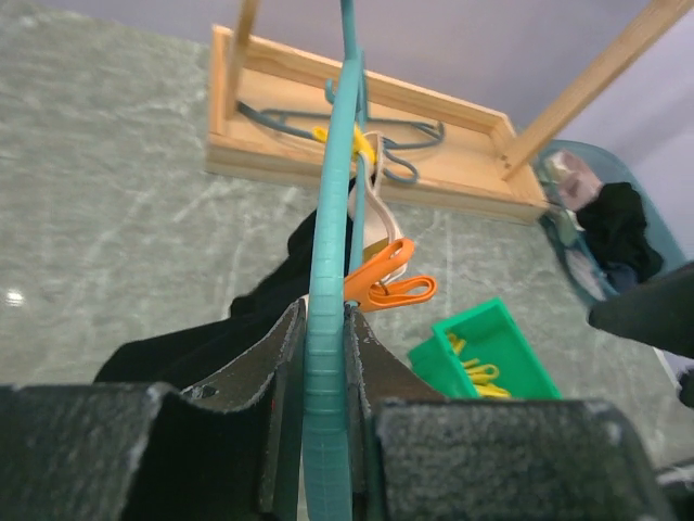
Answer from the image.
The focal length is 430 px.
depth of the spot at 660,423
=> 25.8 inches
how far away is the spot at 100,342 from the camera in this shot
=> 15.5 inches
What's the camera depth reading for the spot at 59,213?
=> 17.2 inches
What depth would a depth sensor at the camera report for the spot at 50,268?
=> 16.1 inches
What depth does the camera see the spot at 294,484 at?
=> 4.1 inches
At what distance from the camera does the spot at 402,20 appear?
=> 27.5 inches
